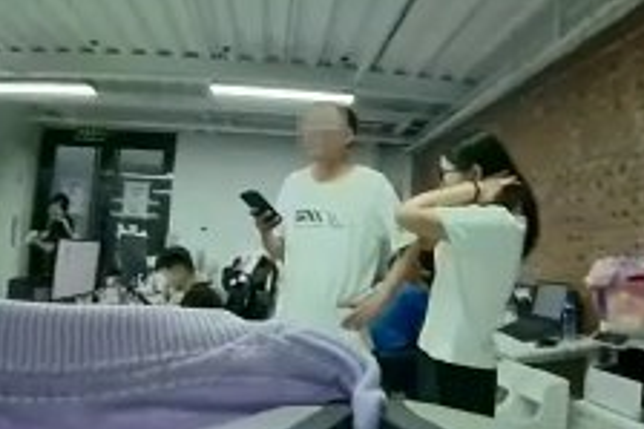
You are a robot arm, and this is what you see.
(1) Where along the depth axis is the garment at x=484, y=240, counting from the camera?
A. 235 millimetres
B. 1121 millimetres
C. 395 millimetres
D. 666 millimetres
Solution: B
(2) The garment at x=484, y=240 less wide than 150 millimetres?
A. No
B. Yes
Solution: A
